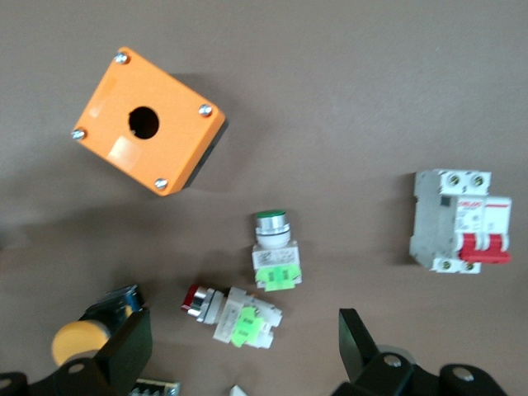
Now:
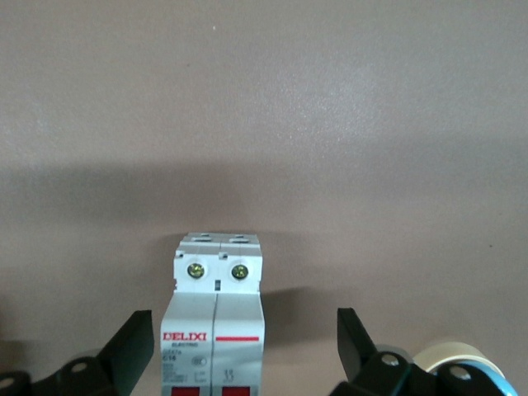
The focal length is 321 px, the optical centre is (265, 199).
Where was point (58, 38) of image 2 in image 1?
[350, 60]
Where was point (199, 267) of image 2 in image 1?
[455, 178]
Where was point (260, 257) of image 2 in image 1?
[488, 173]
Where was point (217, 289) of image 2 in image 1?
[464, 191]
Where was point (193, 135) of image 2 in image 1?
[422, 112]
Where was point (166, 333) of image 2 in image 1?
[461, 202]
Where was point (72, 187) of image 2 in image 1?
[350, 145]
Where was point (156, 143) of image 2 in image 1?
[400, 117]
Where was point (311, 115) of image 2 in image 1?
[494, 97]
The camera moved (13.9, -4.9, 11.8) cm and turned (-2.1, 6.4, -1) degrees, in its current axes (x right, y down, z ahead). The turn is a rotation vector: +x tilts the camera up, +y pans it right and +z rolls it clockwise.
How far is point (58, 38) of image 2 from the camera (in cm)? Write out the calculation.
Same point in image 1: (350, 60)
Lens distortion: small
With the camera's turn undone = (350, 60) rotated by (2.1, -6.4, 1) degrees = (316, 50)
Parallax in x = 316 − 58 = 258 px
Pixels from centre = 316 − 265 = 51 px
Depth = (focal length × move right − pixels from centre × move ahead) ÷ parallax = (321 × 13.9 − 51 × 11.8) ÷ 258 = (4461.9 − 601.8) ÷ 258 = 3860.1 ÷ 258 = 15.0 cm
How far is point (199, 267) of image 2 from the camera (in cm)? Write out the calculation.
Same point in image 1: (455, 178)
Lens distortion: small
With the camera's turn undone = (455, 178) rotated by (2.1, -6.4, 1) degrees = (410, 171)
Parallax in x = 410 − 199 = 211 px
Pixels from centre = 410 − 265 = 145 px
Depth = (focal length × move right − pixels from centre × move ahead) ÷ parallax = (321 × 13.9 − 145 × 11.8) ÷ 211 = (4461.9 − 1711) ÷ 211 = 2750.9 ÷ 211 = 13.0 cm
